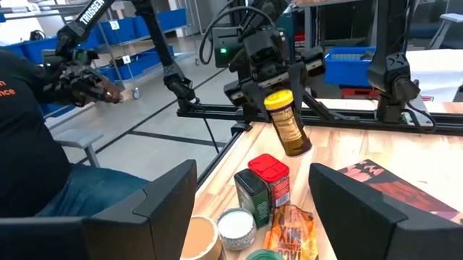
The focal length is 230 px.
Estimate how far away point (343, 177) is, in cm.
8.7
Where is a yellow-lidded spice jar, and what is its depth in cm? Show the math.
Location: (287, 124)
Edge pixels: (275, 92), (298, 154)
Size in pixels = sqrt((298 - 275)^2 + (154 - 92)^2) = 66 px
True size: about 11.2 cm
Distance = focal length * true size / size in pixels = 230 * 11.2 / 66 = 39.0 cm
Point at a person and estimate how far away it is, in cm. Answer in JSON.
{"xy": [30, 144], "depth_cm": 62.8}
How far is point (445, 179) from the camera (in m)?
0.405
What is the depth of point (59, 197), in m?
0.711
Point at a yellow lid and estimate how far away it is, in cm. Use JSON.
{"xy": [278, 99], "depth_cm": 36.9}
